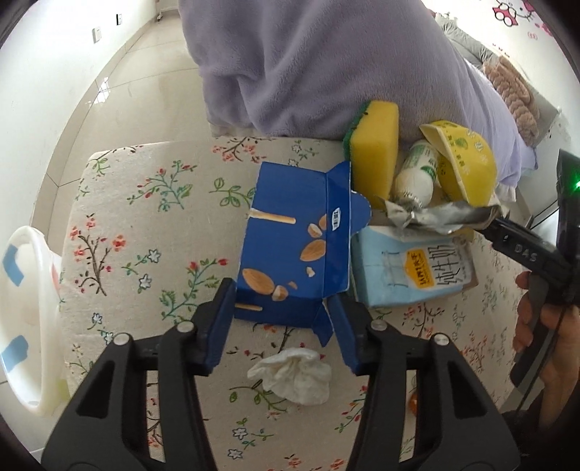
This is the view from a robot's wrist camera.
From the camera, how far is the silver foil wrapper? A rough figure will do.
roughly 4 inches
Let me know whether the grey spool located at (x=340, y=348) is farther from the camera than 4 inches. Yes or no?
not found
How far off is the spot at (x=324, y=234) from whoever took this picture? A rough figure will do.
roughly 5 inches
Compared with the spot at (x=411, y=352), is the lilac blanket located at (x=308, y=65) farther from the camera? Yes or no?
yes
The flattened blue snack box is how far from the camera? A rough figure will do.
roughly 5 inches
